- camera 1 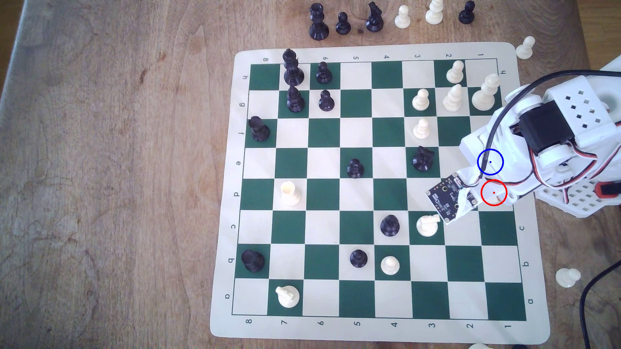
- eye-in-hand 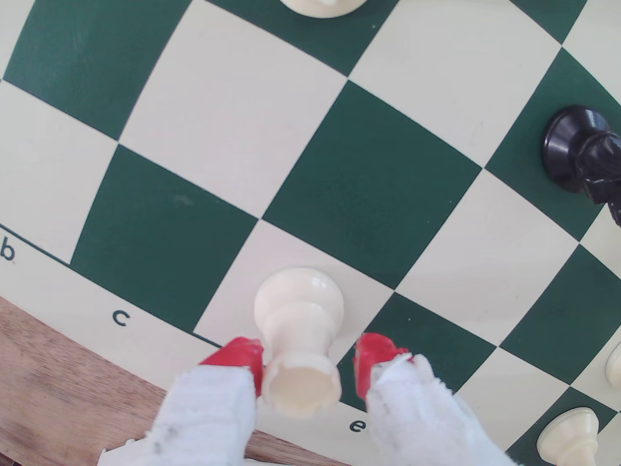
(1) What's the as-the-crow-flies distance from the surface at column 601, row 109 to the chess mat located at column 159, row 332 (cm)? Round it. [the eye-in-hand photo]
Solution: 12
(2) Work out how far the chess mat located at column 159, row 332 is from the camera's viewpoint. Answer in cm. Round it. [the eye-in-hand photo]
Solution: 12
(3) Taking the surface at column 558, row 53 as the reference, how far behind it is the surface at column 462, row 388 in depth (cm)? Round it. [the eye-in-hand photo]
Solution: 4
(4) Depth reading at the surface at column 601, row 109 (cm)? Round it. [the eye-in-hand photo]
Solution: 10
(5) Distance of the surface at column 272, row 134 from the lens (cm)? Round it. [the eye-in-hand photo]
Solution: 10
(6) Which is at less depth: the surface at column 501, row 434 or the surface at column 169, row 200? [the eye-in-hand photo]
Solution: surface at column 169, row 200
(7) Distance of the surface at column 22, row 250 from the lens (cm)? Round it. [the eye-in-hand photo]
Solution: 11
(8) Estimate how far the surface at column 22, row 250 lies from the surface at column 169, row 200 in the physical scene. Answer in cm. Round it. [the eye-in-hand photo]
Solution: 4
